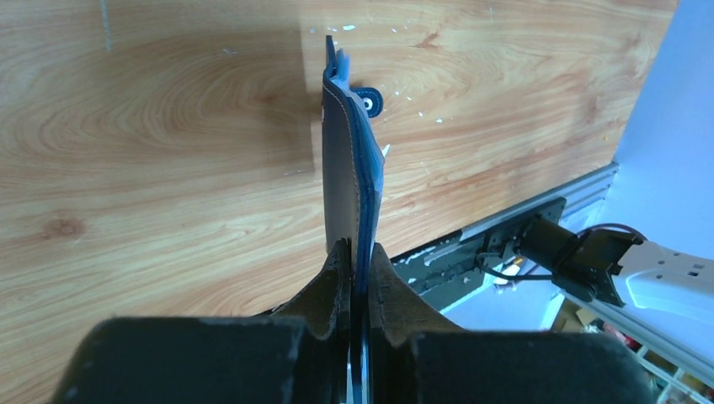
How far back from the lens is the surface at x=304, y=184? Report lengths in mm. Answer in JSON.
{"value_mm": 266}
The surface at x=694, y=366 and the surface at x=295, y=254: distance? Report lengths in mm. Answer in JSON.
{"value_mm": 783}
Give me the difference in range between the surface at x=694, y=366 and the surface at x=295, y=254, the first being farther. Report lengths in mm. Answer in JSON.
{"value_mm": 359}
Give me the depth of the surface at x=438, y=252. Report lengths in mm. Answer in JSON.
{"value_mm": 423}
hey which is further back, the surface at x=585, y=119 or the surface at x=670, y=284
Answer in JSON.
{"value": "surface at x=585, y=119"}
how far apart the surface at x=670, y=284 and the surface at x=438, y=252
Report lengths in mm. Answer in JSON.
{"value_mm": 242}
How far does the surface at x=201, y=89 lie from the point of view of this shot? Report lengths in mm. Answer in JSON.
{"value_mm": 197}
